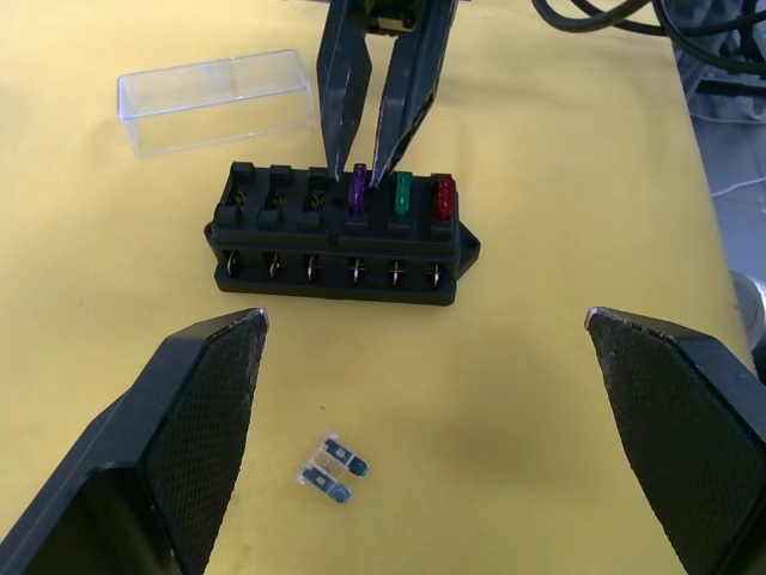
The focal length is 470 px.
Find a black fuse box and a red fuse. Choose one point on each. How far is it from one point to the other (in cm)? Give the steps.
Black fuse box: pixel (285, 234), depth: about 17.3 cm
Red fuse: pixel (443, 204), depth: about 17.0 cm
Difference in the image plane: about 5.9 cm
Depth difference = 17.3 - 17.0 = 0.3 cm
Total distance = sqrt(difference in the image plane^2 + depth difference^2) = sqrt(5.9^2 + 0.3^2) = 5.9 cm
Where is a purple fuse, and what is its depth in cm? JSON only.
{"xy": [357, 191], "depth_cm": 17.4}
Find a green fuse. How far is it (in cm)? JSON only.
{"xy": [405, 176], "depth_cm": 17.5}
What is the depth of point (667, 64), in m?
0.29
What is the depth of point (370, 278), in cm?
18.2
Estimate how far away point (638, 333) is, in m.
0.08
